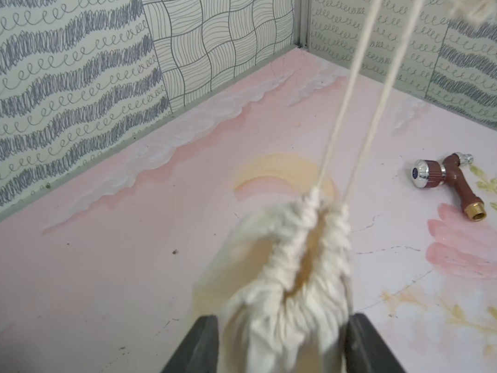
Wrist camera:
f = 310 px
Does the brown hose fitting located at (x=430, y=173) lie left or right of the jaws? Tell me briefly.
Easy: right.
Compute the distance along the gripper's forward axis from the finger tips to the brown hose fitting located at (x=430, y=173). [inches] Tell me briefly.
Approximately 12.7 in.
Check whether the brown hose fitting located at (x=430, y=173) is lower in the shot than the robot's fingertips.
No.
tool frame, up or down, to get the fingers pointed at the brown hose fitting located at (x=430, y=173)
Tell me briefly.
Shift down.
